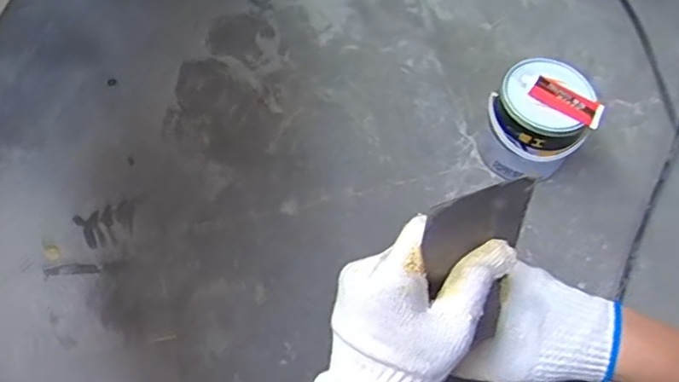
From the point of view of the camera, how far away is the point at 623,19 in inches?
51.76

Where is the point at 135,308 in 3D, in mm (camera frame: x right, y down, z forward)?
(-316, 181, 926)

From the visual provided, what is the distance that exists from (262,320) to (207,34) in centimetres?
62.6

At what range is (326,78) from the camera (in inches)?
46.84

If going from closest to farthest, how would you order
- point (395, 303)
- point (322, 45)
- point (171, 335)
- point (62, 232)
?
point (395, 303)
point (171, 335)
point (62, 232)
point (322, 45)

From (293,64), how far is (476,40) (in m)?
0.394

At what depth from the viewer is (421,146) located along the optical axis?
1.134 m

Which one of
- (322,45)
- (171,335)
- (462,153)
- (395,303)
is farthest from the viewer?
(322,45)

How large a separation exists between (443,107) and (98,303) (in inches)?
27.99

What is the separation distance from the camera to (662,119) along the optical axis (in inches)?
45.06

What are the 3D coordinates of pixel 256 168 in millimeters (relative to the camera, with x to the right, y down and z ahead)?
(-153, -42, 1103)

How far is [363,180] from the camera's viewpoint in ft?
3.566

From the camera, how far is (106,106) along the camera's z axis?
3.788ft

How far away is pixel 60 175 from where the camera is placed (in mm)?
1063

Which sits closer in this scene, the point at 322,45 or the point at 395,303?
the point at 395,303

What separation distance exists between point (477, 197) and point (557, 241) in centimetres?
74.2

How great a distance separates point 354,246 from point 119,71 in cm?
59.2

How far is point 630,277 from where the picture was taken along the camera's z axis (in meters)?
0.968

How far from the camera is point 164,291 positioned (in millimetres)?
952

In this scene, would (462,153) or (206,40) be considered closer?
(462,153)

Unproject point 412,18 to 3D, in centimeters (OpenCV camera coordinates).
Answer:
(15.9, -37.7, 130.7)

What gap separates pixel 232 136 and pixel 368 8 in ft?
1.381
